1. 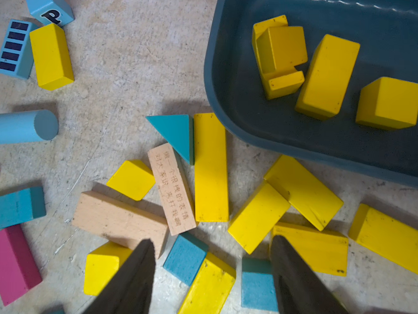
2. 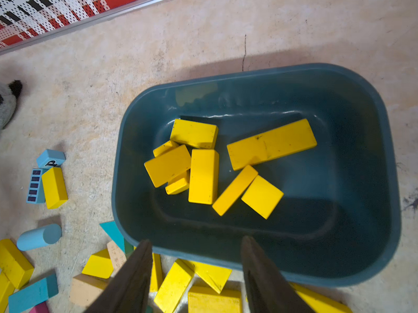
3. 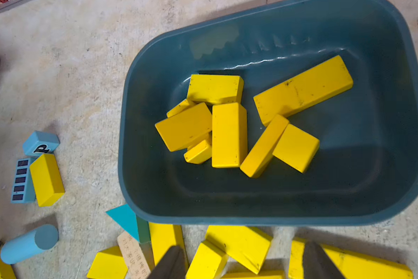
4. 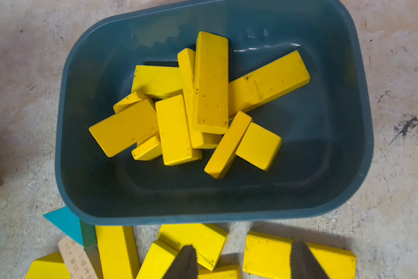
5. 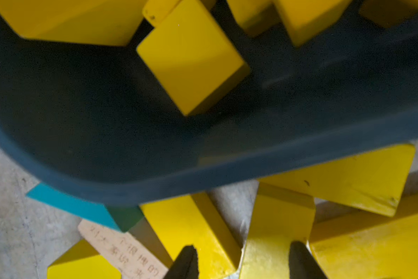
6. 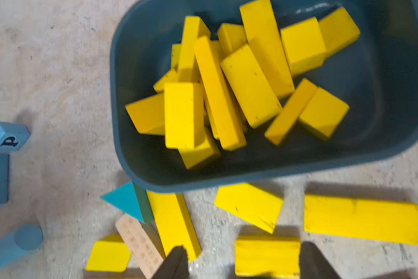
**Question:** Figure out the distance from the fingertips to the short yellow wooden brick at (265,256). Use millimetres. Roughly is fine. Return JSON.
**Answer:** {"estimate_mm": 129}

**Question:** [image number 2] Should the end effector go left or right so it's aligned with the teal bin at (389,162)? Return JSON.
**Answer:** {"estimate": "right"}

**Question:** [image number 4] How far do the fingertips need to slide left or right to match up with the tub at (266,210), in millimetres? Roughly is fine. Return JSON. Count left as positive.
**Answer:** {"left_mm": -16}

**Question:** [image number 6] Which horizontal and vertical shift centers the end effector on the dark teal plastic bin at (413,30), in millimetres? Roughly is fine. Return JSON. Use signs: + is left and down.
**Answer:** {"left_mm": -121, "down_mm": -71}

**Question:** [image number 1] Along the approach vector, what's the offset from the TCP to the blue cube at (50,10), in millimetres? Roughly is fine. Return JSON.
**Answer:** {"estimate_mm": 185}

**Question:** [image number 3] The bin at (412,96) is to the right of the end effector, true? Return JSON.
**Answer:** {"estimate": true}

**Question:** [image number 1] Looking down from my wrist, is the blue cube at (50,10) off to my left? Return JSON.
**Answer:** {"estimate": true}

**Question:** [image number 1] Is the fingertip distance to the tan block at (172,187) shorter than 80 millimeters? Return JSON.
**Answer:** {"estimate": false}

